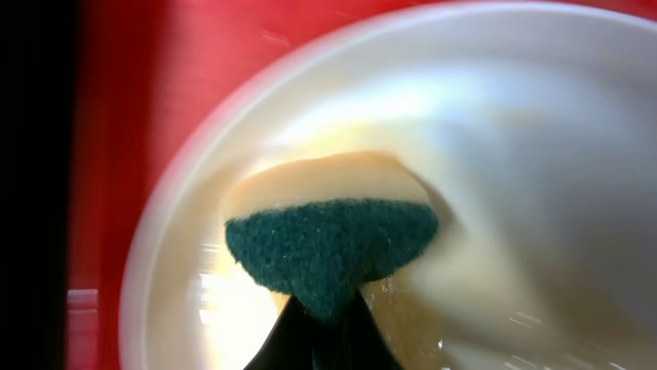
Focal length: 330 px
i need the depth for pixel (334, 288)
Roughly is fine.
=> 7 cm.
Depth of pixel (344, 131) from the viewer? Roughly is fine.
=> 10 cm.
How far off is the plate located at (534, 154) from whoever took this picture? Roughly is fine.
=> 9 cm.
